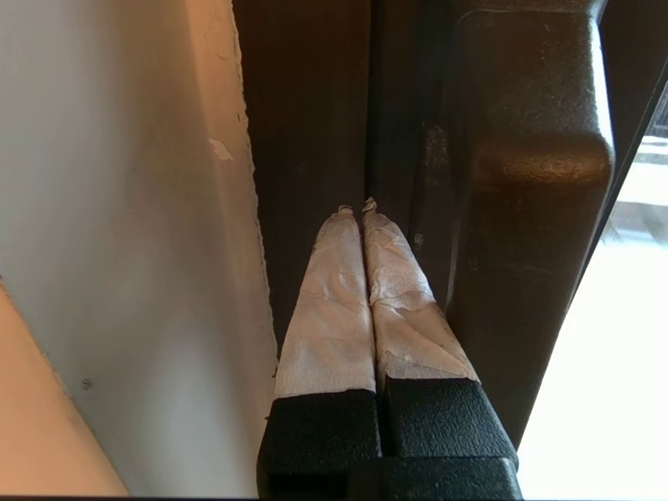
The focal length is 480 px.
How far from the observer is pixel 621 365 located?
4.181 feet

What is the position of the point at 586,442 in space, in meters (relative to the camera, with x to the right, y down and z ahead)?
(0.587, 0.448, 1.126)

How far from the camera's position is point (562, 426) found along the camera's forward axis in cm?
115.7

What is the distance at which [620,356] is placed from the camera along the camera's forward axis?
1293mm

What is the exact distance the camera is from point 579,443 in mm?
1124

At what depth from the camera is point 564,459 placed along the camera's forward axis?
1.10 metres

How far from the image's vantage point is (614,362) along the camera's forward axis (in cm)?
128.2

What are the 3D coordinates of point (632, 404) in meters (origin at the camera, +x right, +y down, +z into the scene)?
(0.737, 0.381, 1.197)

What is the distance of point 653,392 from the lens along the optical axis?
48.09 inches

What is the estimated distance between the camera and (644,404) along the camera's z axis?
1198 millimetres

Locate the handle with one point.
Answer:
[526,166]
